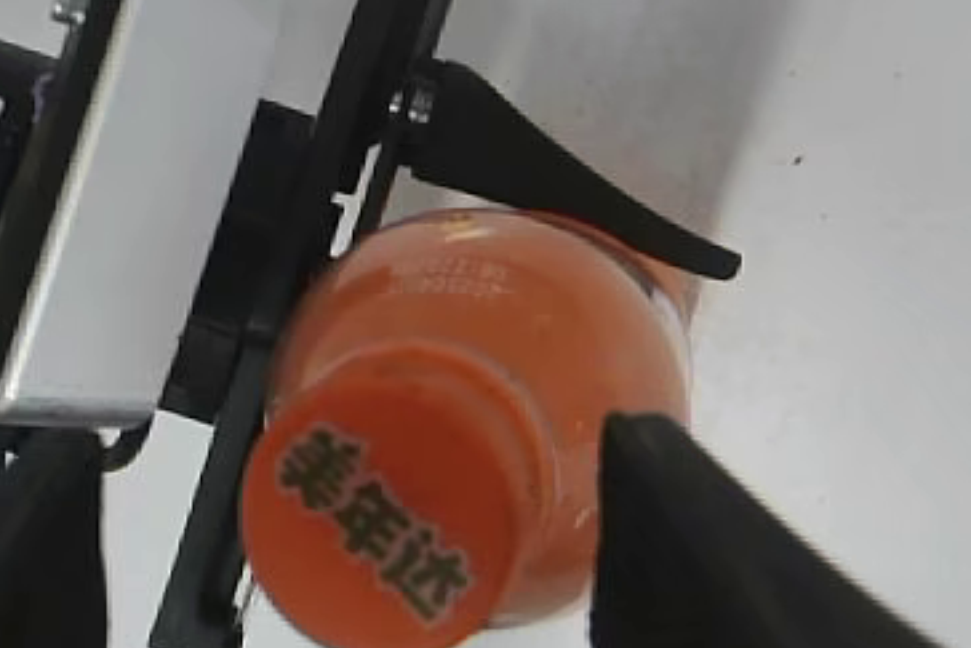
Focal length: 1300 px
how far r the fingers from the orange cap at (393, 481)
0.008 metres
